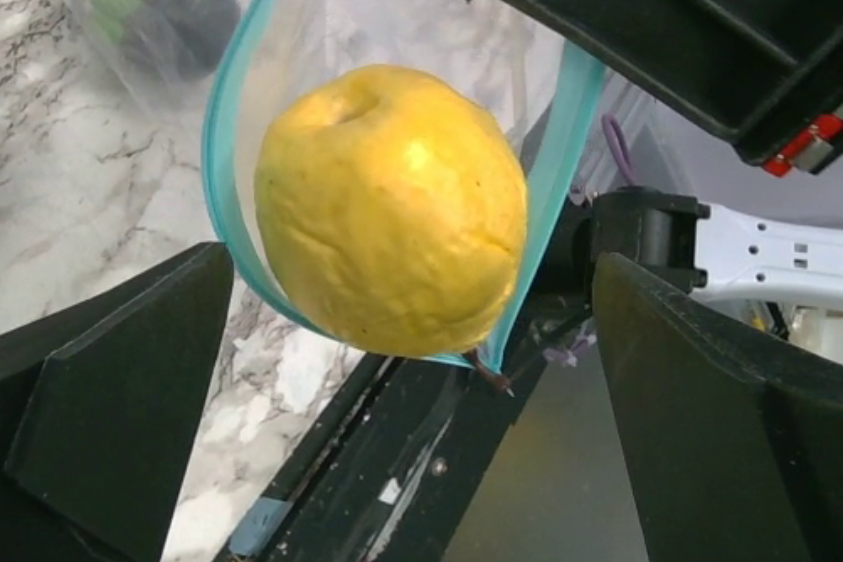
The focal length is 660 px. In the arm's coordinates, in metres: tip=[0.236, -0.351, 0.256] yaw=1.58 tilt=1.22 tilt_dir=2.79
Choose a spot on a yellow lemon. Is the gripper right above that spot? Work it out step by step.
Yellow lemon: pixel (391, 209)
Going straight down, the gripper lands at: (405, 269)
Gap right in the picture ≈ -0.006 m
Gap up in the picture ≈ 0.012 m
Picture right, in the arm's axes = (cos(yaw), sin(yaw)) = (cos(1.58), sin(1.58)) = (-0.009, 1.000)
Picture up, in the arm's axes = (-sin(yaw), cos(yaw)) = (-1.000, -0.009)
Move = gap right × picture right + gap up × picture up = -0.006 × (-0.009, 1.000) + 0.012 × (-1.000, -0.009) = (-0.012, -0.006) m
Target = tip + move = (0.236, -0.351) + (-0.012, -0.006) = (0.224, -0.357) m
Length of the move = √((-0.012)² + (-0.006)²) = 0.013 m
Lined up (within 0.02 m)? 0.013 < 0.02, so yes
